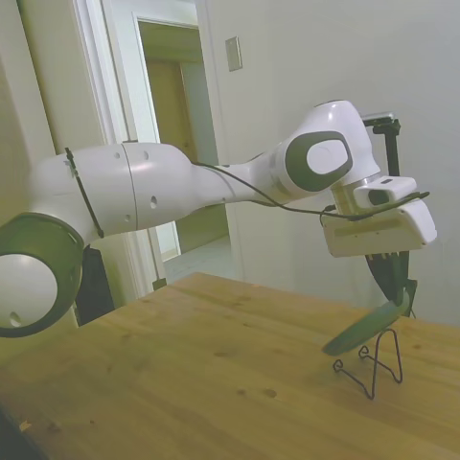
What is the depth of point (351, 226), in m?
0.639
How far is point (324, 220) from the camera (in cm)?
68.1
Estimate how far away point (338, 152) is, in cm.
54.1
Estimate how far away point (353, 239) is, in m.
0.642
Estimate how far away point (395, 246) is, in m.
0.580
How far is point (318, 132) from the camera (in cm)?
54.2
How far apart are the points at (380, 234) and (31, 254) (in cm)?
47.6
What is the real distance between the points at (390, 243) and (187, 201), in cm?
32.2
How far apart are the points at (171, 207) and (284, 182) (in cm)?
17.8
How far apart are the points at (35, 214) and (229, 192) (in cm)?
29.4
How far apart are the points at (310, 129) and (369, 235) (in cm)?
19.6
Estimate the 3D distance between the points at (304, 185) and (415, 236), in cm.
17.8
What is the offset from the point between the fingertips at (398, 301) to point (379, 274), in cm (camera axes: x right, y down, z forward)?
-3.2, -4.6, -0.4
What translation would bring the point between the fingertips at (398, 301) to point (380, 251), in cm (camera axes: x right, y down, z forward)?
-3.6, -8.5, -2.1
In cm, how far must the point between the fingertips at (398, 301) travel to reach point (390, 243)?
11.6
